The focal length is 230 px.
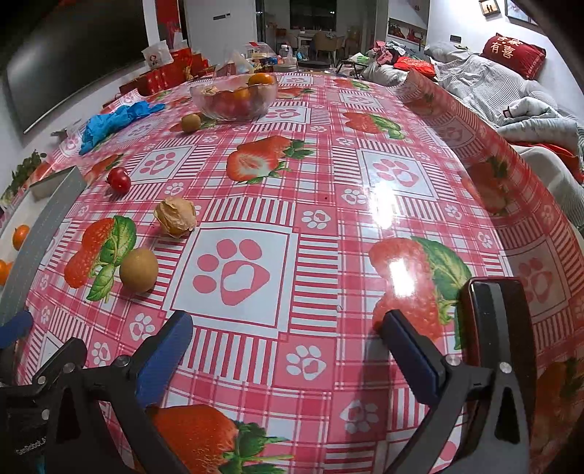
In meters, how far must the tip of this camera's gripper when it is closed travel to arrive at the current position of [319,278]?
0.027

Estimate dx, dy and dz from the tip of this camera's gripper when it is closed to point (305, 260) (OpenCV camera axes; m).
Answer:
(0.011, -0.030, 0.005)

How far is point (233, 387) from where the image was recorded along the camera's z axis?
9.2 cm

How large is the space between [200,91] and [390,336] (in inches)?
14.05

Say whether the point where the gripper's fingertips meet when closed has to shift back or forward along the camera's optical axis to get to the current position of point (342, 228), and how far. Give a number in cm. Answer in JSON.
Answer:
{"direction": "forward", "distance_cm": 2.0}

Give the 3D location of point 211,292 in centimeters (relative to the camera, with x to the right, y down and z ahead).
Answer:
(-4.3, 2.5, 12.3)

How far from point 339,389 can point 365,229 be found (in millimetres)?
104

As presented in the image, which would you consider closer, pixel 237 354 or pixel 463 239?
pixel 237 354

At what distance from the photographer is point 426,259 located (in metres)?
0.133

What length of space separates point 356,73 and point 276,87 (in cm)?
221.5

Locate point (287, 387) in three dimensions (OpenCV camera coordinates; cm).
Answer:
(0.1, 6.6, 9.3)

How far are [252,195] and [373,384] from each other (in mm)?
152

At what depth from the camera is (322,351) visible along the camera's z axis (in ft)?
0.340

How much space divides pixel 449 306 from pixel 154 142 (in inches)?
14.52

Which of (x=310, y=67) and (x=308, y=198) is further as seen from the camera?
(x=310, y=67)

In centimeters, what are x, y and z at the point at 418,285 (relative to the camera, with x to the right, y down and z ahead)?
(8.3, 2.3, 12.2)

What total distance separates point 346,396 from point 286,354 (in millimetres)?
38

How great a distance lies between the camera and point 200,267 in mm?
133

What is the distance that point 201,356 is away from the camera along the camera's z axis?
101mm

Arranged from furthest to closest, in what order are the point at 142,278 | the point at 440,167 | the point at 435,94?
the point at 435,94 → the point at 440,167 → the point at 142,278

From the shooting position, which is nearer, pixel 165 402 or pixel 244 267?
pixel 165 402

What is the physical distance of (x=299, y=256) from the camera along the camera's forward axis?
0.137 metres

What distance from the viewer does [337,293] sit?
0.122m

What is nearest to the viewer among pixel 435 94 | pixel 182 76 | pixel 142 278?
pixel 142 278

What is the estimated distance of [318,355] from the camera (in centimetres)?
10.2

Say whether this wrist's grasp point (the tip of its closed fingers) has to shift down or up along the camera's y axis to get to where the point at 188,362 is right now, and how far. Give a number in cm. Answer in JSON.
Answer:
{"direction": "down", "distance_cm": 2.3}

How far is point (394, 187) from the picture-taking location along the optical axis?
177 mm
